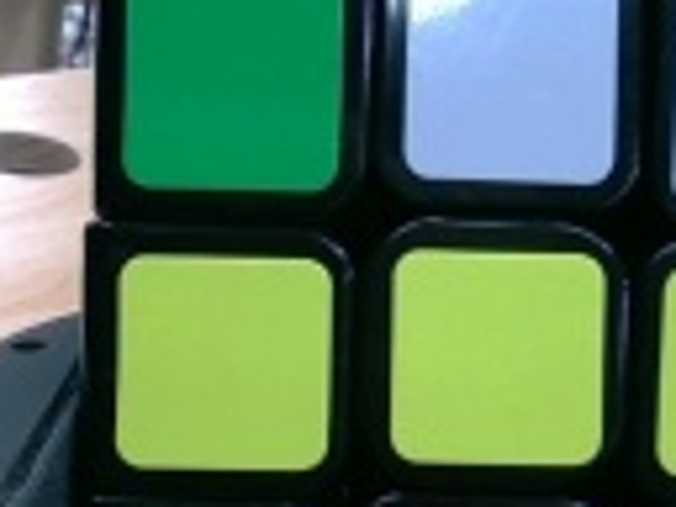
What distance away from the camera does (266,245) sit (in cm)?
8.5

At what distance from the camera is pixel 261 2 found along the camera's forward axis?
8.4 centimetres

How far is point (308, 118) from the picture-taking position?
84mm

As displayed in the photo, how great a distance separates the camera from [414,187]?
84mm

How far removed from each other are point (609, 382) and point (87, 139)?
1.473 ft

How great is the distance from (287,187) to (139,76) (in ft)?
0.043

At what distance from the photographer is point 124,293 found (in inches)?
3.35

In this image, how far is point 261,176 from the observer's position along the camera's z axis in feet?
0.279

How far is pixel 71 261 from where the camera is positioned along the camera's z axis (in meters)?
0.401

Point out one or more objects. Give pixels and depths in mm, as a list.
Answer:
- cube (499,356): 84 mm

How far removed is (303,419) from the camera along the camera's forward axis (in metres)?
0.084

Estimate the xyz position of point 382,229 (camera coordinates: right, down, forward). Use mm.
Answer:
(3, -2, 86)

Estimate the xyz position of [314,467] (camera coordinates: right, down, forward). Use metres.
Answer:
(-0.002, 0.016, 0.084)

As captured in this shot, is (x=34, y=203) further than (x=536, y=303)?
Yes

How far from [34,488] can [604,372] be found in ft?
0.136

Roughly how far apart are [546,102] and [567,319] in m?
0.016

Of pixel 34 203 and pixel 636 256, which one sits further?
pixel 34 203

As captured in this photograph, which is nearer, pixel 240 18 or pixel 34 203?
pixel 240 18
